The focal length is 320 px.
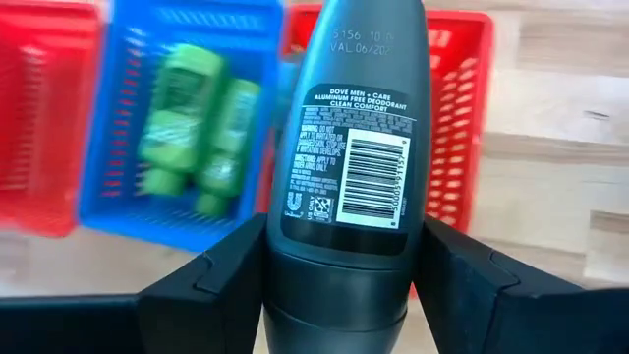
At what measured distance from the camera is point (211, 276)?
65 millimetres

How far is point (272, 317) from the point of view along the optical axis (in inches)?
3.49

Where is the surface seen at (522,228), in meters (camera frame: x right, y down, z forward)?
(0.140, 0.036, 0.213)

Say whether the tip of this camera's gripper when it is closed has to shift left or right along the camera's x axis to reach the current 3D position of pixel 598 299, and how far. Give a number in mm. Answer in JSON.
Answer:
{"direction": "right", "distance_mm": 27}

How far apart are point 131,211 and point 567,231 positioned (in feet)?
0.967

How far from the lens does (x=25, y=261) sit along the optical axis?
0.906ft

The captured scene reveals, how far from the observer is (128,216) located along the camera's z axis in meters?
0.213

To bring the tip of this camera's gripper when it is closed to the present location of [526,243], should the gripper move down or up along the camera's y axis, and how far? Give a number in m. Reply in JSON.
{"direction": "down", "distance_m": 0.027}

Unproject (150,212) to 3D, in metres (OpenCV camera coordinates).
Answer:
(-0.117, 0.027, 0.230)

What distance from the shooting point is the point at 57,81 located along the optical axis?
0.271m

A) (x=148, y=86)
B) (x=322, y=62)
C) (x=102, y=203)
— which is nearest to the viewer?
(x=322, y=62)

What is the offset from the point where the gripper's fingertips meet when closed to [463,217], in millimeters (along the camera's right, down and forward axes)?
(68, 4, 57)

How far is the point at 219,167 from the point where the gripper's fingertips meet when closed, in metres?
0.133

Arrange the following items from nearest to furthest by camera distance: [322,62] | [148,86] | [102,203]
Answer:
[322,62], [102,203], [148,86]

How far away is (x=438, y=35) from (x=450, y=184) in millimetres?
85

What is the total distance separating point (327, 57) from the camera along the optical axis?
0.272 ft

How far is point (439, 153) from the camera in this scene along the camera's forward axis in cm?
19.9

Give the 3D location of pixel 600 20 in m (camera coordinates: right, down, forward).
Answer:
(0.187, -0.101, 0.207)

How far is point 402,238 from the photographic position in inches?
3.26

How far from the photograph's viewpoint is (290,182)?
0.083 metres

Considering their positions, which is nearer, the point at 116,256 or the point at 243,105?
the point at 243,105

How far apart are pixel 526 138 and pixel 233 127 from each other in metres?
0.197

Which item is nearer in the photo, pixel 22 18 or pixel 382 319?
pixel 382 319

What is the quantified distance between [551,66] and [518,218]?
104 mm

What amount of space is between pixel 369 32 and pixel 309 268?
0.202 ft

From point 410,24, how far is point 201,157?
16.7cm
